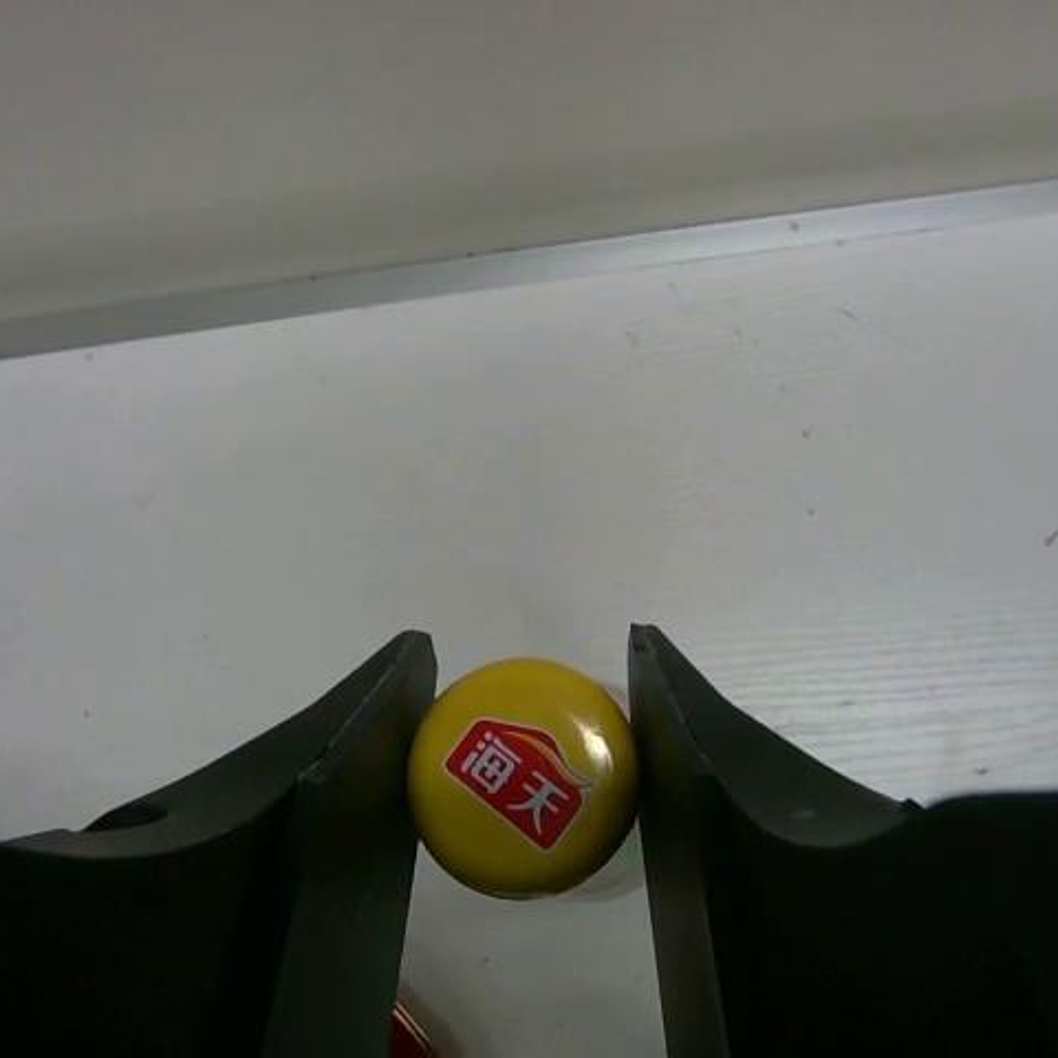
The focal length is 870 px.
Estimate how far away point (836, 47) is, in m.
0.298
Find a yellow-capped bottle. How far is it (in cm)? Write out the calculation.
Pixel: (523, 770)
Edges: (523, 660), (523, 895)
Span in the image = 895 - 660 = 235 px
Actual span ≈ 3.2 cm
Distance from the camera = focal length · actual span / span in the image = 870 · 3.2 / 235 = 11.8 cm
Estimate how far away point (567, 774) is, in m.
0.115
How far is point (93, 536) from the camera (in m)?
0.368
